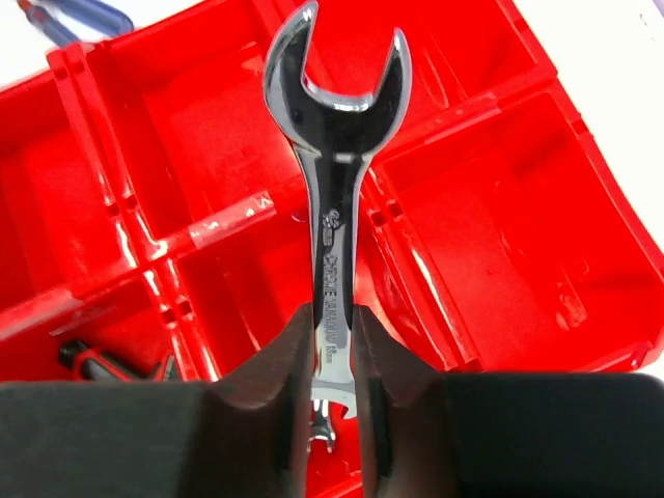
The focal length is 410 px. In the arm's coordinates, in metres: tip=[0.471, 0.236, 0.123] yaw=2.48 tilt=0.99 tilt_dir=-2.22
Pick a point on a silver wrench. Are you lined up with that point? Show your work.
Silver wrench: at (334, 187)
Spot straight below the gripper: (331, 315)
Gap right in the picture ≈ 0.002 m
Gap up in the picture ≈ 0.035 m
Picture right, in the arm's axes = (cos(yaw), sin(yaw)) = (cos(2.48), sin(2.48)) = (-0.789, 0.614)
Picture up, in the arm's axes = (-sin(yaw), cos(yaw)) = (-0.614, -0.789)
Move = gap right × picture right + gap up × picture up = 0.002 × (-0.789, 0.614) + 0.035 × (-0.614, -0.789) = (-0.023, -0.026) m
Goal = tip + move = (0.471, 0.236) + (-0.023, -0.026) = (0.448, 0.210) m
Distance to move = √((-0.023)² + (-0.026)²) = 0.035 m
Lined up (within 0.02 m)? 0.035 ≥ 0.02, so no
